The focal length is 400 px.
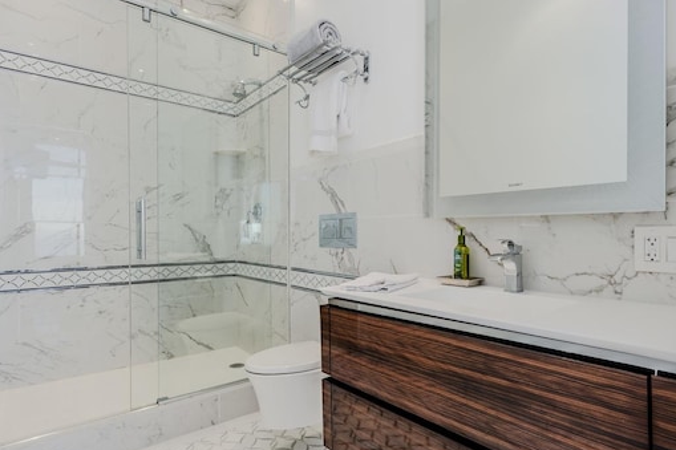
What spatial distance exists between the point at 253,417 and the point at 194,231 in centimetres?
113

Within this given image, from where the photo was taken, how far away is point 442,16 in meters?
1.55

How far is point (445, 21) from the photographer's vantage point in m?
1.53

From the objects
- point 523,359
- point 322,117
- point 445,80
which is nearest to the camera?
point 523,359

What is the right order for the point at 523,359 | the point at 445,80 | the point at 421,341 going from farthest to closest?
the point at 445,80
the point at 421,341
the point at 523,359

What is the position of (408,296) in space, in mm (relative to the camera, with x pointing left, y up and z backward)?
(-224, -228, -1258)

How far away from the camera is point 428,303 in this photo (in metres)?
1.05

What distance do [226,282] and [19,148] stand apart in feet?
4.61

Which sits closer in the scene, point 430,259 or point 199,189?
point 430,259

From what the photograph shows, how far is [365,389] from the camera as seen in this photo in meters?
1.18

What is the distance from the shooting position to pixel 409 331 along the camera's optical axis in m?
1.04

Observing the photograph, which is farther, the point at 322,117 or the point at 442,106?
the point at 322,117

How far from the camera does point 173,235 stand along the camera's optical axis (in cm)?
234

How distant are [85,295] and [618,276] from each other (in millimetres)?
2746

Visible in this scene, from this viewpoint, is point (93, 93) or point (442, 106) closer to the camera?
point (442, 106)

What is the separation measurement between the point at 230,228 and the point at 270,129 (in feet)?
2.27

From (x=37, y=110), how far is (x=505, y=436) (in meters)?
2.84

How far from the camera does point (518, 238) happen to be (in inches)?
52.1

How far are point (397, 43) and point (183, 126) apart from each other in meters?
1.33

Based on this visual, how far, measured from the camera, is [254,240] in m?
2.56

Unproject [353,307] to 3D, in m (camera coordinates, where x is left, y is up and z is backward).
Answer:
(-0.05, -0.26, -1.24)

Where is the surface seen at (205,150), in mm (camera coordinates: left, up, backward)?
(805, 451, -2422)

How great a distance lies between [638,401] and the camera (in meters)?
0.64
